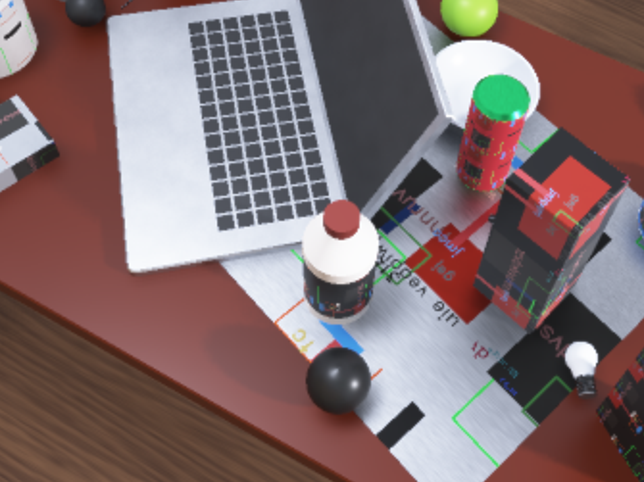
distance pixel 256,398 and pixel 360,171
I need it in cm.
About 22.5 cm.
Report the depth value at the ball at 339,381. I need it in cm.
Around 81.3 cm.
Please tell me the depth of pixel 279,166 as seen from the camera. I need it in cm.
Pixel 279,166 sits about 95.8 cm away.
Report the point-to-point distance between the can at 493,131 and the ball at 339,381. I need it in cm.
Roughly 26.1 cm in a straight line.
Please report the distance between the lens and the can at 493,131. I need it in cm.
Around 86.1 cm.
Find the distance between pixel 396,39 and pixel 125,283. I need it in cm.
Somewhere around 33.8 cm.
